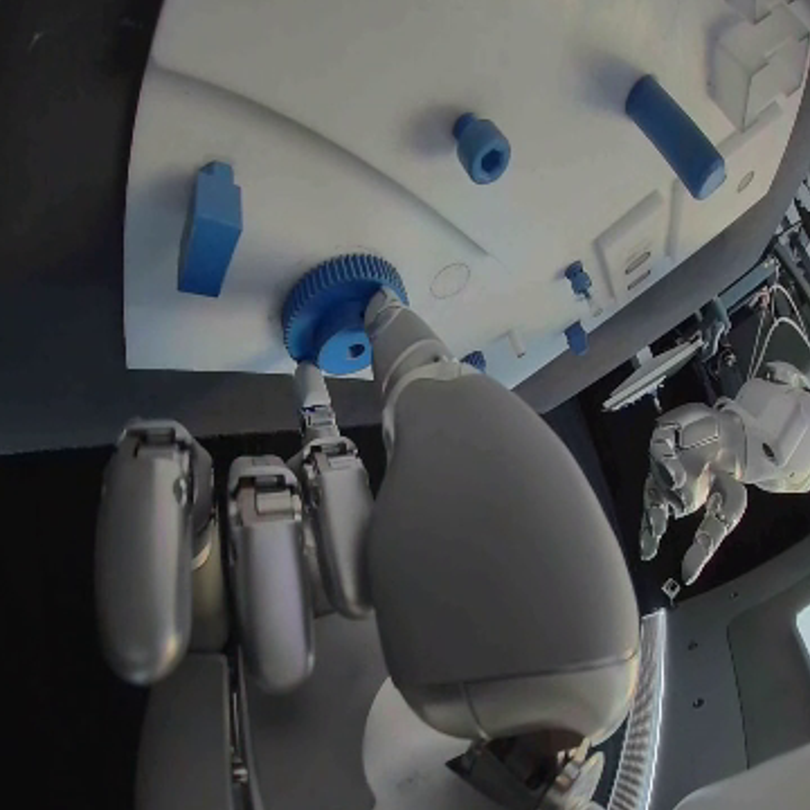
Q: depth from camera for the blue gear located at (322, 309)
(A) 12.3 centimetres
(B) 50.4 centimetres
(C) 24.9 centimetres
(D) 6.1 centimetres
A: (A)
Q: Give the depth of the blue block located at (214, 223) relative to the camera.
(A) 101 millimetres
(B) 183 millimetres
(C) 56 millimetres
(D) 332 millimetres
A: (C)
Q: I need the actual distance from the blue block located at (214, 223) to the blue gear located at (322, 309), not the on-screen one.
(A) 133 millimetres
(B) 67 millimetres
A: (B)
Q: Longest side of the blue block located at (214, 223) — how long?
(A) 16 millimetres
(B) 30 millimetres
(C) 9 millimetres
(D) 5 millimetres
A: (B)
